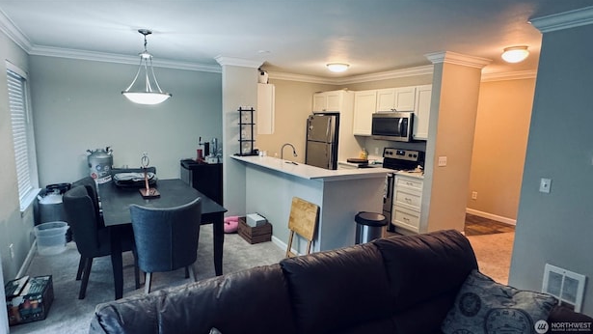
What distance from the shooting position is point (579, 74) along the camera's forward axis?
8.43ft

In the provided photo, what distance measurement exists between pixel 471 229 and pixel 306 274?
14.9 ft

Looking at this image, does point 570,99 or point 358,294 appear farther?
point 570,99

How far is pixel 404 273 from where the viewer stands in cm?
179

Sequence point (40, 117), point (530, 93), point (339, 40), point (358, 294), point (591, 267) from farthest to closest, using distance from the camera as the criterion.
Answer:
point (530, 93) → point (40, 117) → point (339, 40) → point (591, 267) → point (358, 294)

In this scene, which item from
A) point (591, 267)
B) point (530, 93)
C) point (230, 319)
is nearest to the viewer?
point (230, 319)

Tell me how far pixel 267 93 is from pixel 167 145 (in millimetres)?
1855

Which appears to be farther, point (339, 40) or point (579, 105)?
point (339, 40)

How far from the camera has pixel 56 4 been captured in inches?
100

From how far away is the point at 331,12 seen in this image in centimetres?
260

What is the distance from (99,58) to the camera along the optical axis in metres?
4.57

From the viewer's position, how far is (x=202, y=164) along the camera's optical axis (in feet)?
16.6

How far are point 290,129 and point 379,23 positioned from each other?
358 centimetres

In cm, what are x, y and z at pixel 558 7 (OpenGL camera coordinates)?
(196, 119, -243)

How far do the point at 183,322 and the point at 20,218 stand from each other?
3.19 m

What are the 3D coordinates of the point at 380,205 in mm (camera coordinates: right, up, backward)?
(959, -436, -3681)

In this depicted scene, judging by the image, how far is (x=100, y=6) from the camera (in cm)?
256

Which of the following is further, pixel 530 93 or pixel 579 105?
pixel 530 93

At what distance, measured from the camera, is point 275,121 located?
6153 mm

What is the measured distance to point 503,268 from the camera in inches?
146

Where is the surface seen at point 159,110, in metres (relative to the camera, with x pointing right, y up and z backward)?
(-2.18, 0.90, -5.09)

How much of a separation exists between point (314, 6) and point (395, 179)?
3.08 metres

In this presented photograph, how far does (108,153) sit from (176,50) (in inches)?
70.8
